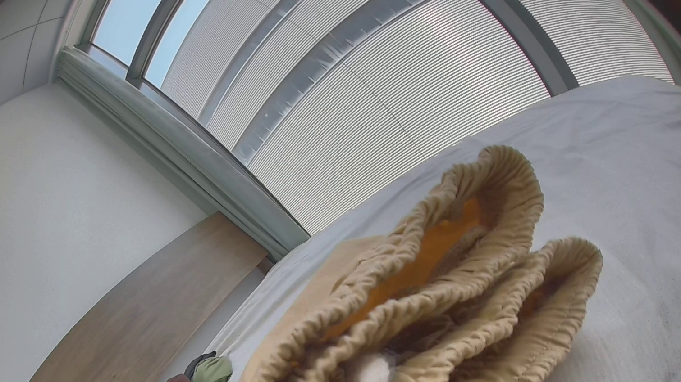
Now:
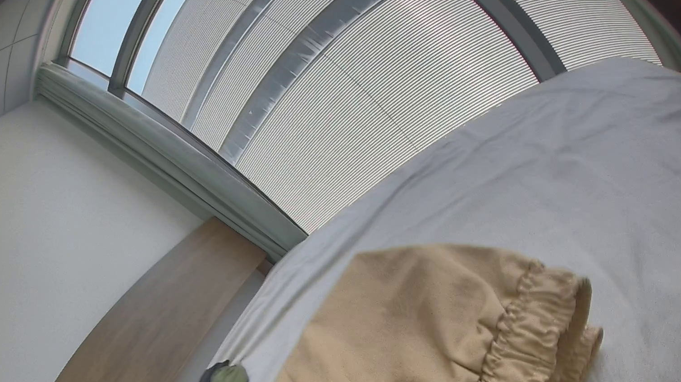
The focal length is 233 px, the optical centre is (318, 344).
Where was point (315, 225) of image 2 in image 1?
[319, 227]
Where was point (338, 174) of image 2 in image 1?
[345, 178]
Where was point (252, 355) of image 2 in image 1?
[239, 349]
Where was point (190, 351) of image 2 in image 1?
[182, 343]
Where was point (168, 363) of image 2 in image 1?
[159, 353]
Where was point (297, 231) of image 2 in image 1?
[300, 232]
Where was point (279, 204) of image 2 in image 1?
[284, 204]
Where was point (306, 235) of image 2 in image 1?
[308, 237]
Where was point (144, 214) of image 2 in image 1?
[150, 203]
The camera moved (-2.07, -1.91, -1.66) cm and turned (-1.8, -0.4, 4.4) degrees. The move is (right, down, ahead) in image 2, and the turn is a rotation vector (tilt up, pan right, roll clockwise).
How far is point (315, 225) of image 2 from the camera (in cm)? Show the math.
Same point in image 1: (319, 227)
Lens distortion: too large to triangulate
Depth ≈ 116.6 cm
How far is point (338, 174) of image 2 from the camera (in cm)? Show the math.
Same point in image 1: (345, 178)
Lens distortion: too large to triangulate
Depth ≈ 92.9 cm
